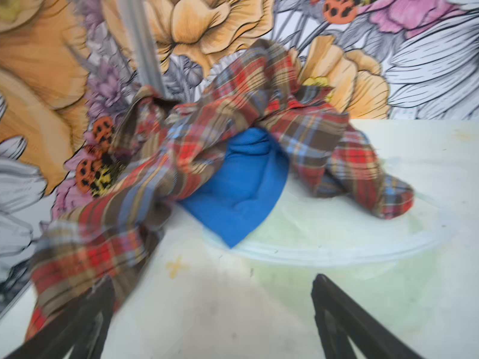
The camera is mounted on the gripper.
Do I correct left or right to get aligned with the bright blue cloth at [244, 186]?
right
Camera-to-bright blue cloth at [244, 186] range in inches?
10.9 inches
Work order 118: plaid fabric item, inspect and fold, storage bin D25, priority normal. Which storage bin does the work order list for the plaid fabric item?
Bin D25
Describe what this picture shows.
A crumpled plaid garment or length of fabric lies over a blue cloth on a pale tabletop, with a colorful floral pattern behind it and two dark gripper fingers at the bottom edge.
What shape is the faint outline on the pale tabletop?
The faint outline is a rounded oval.
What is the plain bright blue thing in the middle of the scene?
It is a piece of blue cloth.
